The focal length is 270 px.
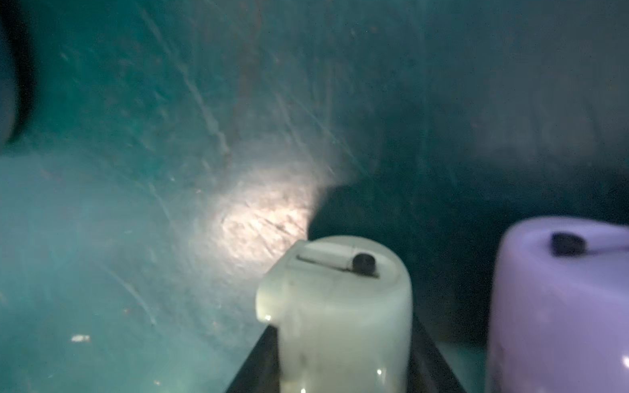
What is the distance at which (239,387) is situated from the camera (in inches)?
2.67

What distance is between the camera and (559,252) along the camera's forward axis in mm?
57

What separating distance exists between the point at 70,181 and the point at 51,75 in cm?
3.7

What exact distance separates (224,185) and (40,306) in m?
0.12

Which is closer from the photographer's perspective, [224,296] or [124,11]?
[124,11]

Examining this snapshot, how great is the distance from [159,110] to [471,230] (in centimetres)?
10.6

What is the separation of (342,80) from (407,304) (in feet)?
0.20

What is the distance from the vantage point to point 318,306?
68 mm

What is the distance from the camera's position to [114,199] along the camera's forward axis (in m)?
0.11

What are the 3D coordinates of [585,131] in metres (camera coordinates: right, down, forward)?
(0.071, -0.016, 0.064)

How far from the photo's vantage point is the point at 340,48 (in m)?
0.07

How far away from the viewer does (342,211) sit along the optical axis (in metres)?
0.09

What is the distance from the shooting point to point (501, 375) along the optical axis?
69 millimetres

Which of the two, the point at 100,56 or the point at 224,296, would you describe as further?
the point at 224,296

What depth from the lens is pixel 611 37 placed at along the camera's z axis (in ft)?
0.18

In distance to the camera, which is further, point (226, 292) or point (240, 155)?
point (226, 292)

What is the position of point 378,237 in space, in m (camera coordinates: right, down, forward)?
(0.022, 0.012, 0.089)

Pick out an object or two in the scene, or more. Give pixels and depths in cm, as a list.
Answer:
- lilac plastic flashlight (600, 325): 5.0 cm
- pale green plastic flashlight (342, 325): 6.6 cm
